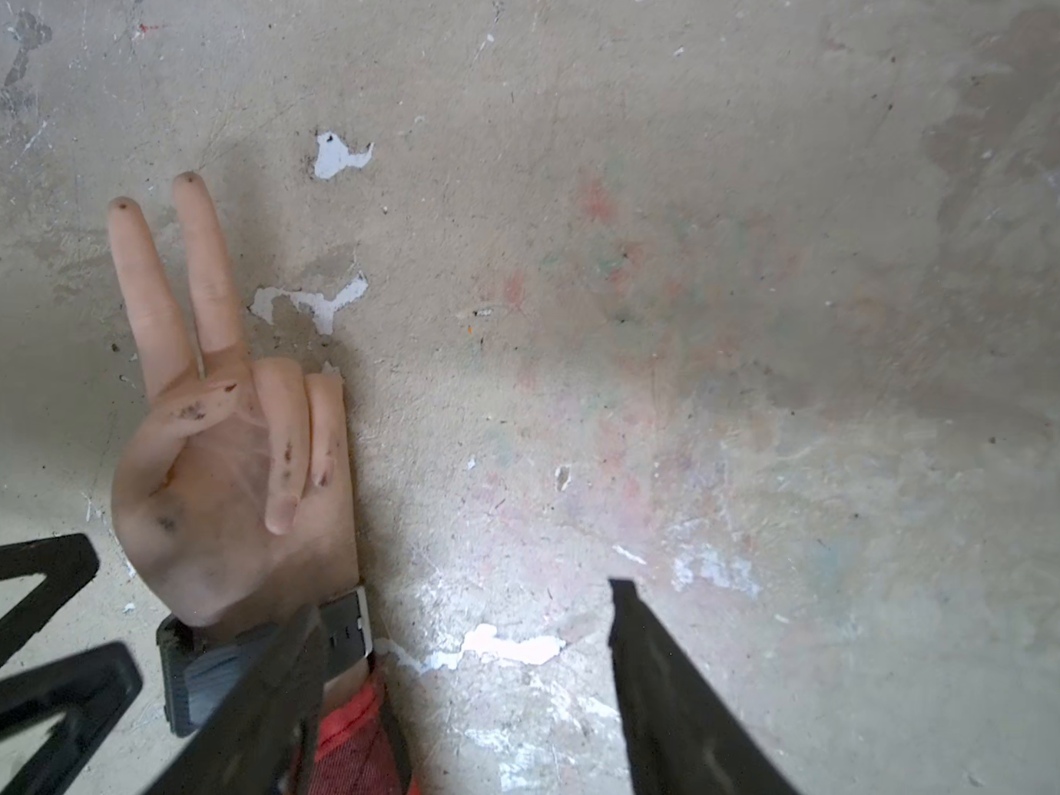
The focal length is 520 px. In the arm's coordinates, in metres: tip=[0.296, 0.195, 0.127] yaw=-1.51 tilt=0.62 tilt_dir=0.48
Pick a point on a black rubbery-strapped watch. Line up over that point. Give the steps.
Black rubbery-strapped watch: at (204, 670)
Spot straight below the gripper: (550, 502)
Error right in the picture ≈ -0.110 m
Error up in the picture ≈ -0.048 m
Picture right, in the arm's axes = (cos(yaw), sin(yaw)) = (cos(-1.51), sin(-1.51)) = (0.061, -0.998)
Picture up, in the arm's axes = (-sin(yaw), cos(yaw)) = (0.998, 0.061)
Move = error right × picture right + error up × picture up = -0.110 × (0.061, -0.998) + (-0.048) × (0.998, 0.061) = (-0.055, 0.107) m
New position = tip + move = (0.296, 0.195) + (-0.055, 0.107) = (0.241, 0.302) m
Length of the move = √((-0.055)² + 0.107²) = 0.120 m
Lined up already (within 0.02 m)? 0.120 ≥ 0.02, so no
